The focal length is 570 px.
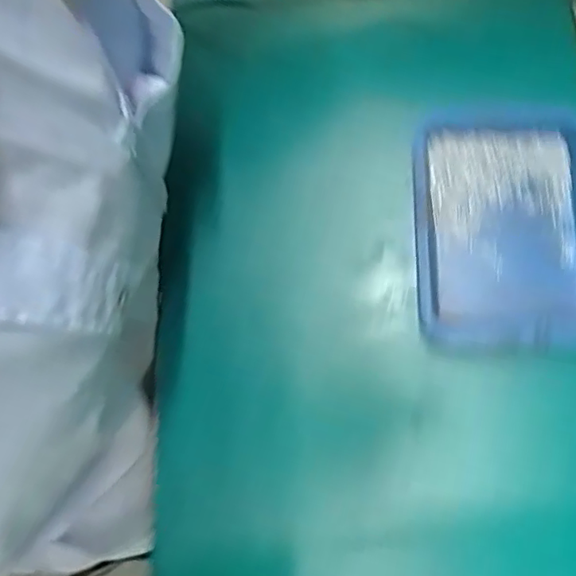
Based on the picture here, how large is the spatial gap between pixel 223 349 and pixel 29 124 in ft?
0.85

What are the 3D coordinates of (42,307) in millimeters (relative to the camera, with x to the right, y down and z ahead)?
(-94, 6, 243)

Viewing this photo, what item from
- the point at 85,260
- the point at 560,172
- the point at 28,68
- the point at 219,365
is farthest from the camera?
the point at 219,365

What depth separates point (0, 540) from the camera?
0.27 m

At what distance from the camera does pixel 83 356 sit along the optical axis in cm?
26.2

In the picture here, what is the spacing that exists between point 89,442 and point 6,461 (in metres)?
0.04

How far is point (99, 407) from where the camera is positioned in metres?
0.28

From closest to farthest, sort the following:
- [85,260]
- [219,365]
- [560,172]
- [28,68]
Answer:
1. [28,68]
2. [85,260]
3. [560,172]
4. [219,365]

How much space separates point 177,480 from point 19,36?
1.191 feet

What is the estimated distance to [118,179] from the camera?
10.46 inches

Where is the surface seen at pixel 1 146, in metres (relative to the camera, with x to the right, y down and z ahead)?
(-0.102, -0.053, 0.223)

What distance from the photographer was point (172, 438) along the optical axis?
48.3cm

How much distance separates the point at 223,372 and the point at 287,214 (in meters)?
0.13

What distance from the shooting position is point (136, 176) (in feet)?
0.92

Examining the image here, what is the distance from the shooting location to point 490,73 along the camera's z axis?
0.41 metres

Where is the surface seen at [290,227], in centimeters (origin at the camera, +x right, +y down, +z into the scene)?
(0.5, -4.6, 43.1)

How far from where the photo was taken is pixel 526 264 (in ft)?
1.16

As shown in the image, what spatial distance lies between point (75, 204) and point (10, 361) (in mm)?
65

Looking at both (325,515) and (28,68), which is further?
(325,515)

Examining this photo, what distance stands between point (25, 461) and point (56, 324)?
2.17 inches

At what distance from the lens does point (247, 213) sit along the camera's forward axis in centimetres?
44.0

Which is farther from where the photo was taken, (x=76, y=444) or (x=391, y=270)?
(x=391, y=270)

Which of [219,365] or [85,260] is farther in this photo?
[219,365]
